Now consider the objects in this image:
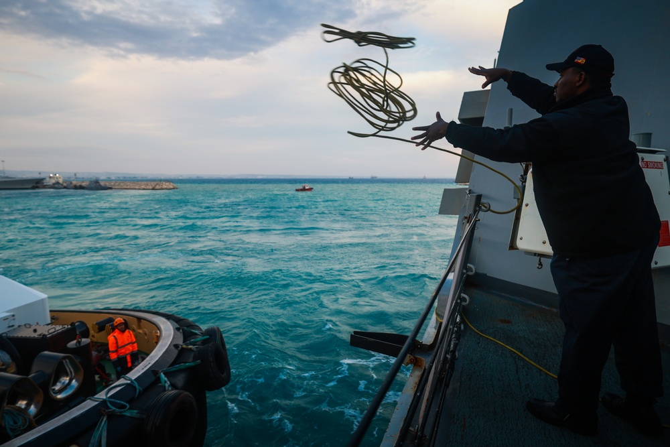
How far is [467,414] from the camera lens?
2.31 meters

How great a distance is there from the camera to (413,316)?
1194 cm

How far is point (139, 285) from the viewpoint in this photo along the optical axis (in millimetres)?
15250

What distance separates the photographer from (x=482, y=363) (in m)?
2.93

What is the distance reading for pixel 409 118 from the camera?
280 centimetres

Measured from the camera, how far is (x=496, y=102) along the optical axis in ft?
15.9

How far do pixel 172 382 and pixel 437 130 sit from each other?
4.24m

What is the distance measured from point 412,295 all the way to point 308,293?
159 inches

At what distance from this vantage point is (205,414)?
17.0 ft

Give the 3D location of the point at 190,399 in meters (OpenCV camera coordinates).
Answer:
(-1.67, 2.03, 4.21)

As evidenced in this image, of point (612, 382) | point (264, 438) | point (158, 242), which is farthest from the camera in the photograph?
point (158, 242)

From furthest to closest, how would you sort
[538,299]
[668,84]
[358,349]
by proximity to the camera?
[358,349] → [538,299] → [668,84]

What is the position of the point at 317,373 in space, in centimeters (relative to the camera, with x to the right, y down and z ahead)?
(-41, 349, 845)

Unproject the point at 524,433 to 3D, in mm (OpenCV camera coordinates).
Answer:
(1113, 1232, 2129)

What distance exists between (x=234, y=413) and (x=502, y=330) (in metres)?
5.63

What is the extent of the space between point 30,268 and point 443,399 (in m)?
23.4

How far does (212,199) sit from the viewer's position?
2879 inches

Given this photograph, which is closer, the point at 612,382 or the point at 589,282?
the point at 589,282

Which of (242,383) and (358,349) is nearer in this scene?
(242,383)

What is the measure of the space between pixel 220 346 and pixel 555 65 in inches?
208

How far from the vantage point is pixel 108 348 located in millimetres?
6426

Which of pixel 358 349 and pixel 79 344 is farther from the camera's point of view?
pixel 358 349

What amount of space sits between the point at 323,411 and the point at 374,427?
1069mm
